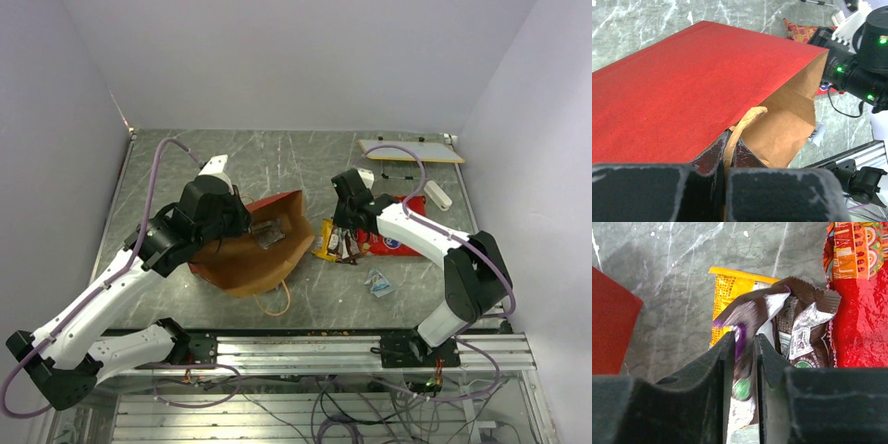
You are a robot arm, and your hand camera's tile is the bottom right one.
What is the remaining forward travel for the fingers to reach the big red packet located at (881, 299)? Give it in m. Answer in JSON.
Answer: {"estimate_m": 0.013}
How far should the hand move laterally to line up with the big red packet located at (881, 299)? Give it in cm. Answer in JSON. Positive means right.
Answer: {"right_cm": 8.0}
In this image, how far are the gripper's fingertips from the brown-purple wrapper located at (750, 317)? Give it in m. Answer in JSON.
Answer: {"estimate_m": 0.014}
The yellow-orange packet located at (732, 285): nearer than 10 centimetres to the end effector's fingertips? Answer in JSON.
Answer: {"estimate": true}
